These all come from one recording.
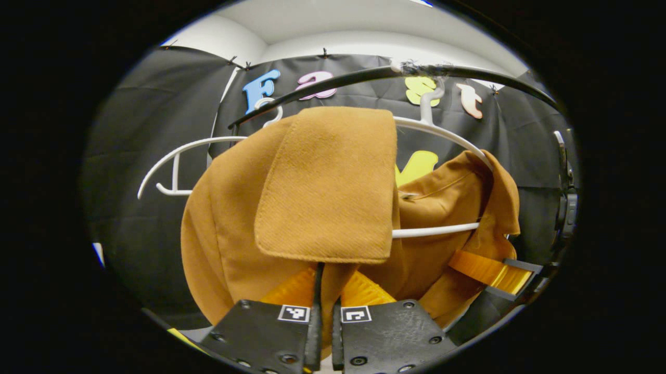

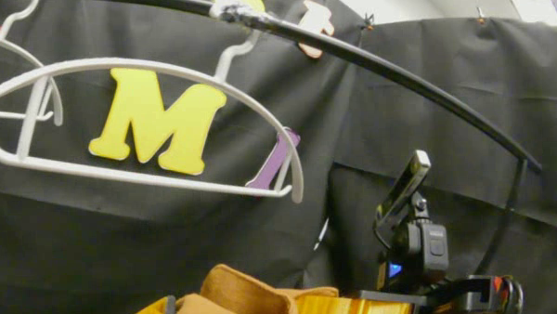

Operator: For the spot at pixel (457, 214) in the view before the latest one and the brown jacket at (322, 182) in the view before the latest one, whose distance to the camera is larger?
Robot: The spot at pixel (457, 214) in the view before the latest one is further away.
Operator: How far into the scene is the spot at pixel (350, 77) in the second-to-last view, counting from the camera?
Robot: Close to 13.0 cm.
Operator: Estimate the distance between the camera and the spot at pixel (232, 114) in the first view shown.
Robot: The spot at pixel (232, 114) in the first view shown sits about 67.5 cm away.
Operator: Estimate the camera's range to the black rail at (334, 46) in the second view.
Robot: It's 23.4 cm away.
